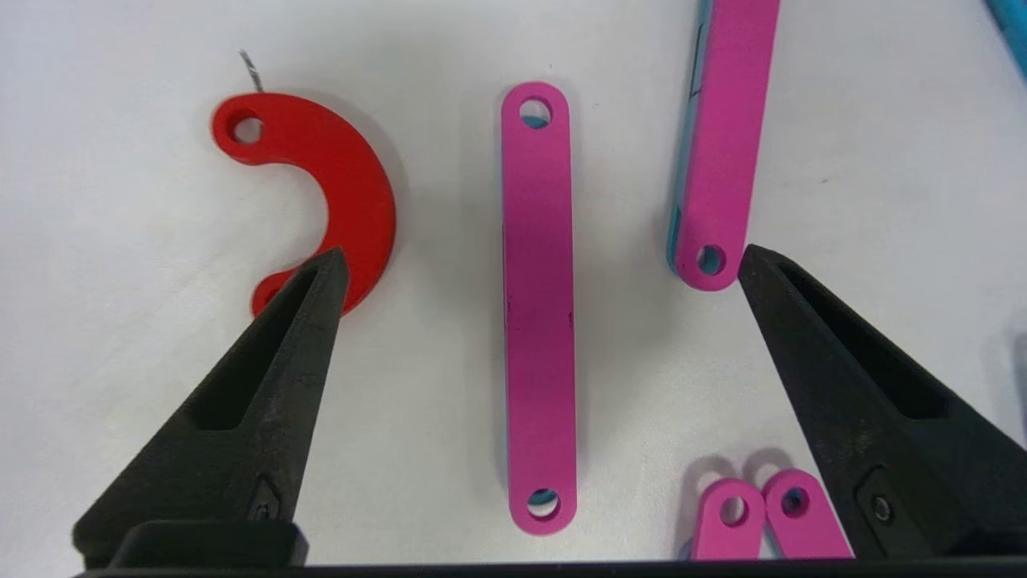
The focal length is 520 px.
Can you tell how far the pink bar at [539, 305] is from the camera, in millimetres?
148 mm
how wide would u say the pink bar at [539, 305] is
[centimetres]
2.0 cm
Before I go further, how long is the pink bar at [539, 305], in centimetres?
13.0 cm
